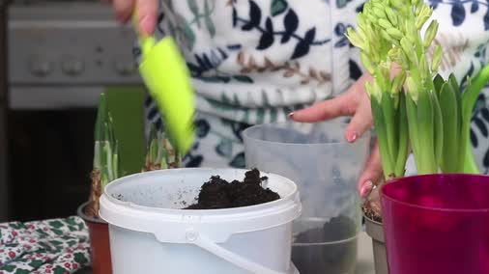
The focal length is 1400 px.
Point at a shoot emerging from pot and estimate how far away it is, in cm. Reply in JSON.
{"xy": [102, 156], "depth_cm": 156.9}
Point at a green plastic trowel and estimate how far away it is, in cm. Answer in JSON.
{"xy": [169, 87], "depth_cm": 141.3}
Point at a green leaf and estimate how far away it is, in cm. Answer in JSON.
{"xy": [450, 129], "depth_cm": 142.8}
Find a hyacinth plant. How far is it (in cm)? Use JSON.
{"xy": [409, 82], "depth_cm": 137.7}
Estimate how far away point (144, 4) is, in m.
1.545
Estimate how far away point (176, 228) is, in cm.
130.3
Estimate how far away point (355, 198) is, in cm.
154.4
